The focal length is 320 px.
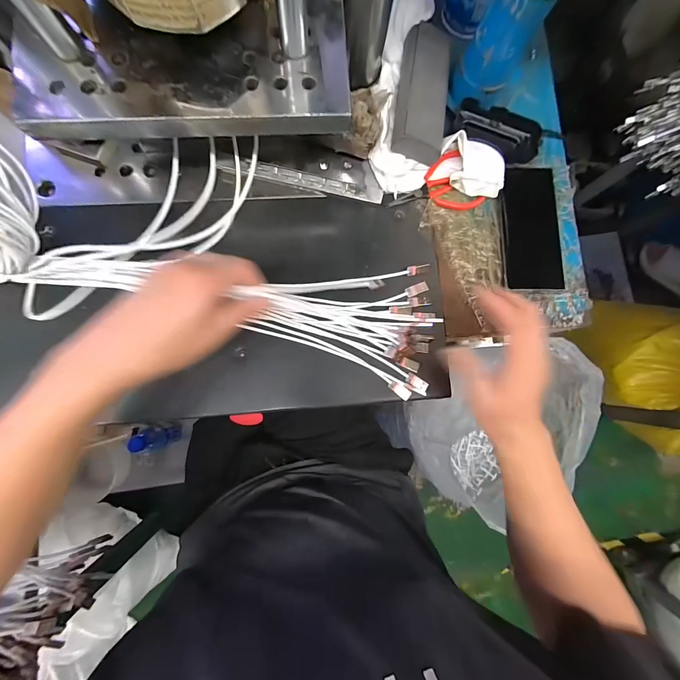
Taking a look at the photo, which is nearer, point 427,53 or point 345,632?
point 345,632

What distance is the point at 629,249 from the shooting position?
46.91 inches

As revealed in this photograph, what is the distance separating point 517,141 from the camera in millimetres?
415

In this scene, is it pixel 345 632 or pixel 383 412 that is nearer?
pixel 345 632

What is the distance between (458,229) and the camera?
405 mm

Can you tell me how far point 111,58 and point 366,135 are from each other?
24.3 centimetres

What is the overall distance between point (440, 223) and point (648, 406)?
748mm

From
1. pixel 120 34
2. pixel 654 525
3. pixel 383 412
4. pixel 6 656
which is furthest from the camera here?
pixel 654 525

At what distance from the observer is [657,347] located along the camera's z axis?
0.706 metres

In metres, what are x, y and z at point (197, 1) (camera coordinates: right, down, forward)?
(-0.100, -0.239, 0.227)

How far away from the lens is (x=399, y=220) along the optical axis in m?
0.405

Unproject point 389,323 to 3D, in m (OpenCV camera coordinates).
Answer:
(0.058, -0.020, 0.378)

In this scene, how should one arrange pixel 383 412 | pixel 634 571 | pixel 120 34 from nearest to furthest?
pixel 120 34 < pixel 383 412 < pixel 634 571

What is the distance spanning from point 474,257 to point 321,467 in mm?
364

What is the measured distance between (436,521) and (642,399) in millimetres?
788

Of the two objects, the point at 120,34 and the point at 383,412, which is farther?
the point at 383,412

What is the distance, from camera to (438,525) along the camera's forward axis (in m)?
1.208

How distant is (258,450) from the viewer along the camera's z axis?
501 mm

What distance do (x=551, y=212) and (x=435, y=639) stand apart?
46.4 centimetres

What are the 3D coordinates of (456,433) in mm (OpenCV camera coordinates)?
(218, 174, 601)

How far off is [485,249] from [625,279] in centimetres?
124.7

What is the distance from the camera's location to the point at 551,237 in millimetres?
412

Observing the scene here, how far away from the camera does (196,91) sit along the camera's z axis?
0.905 feet
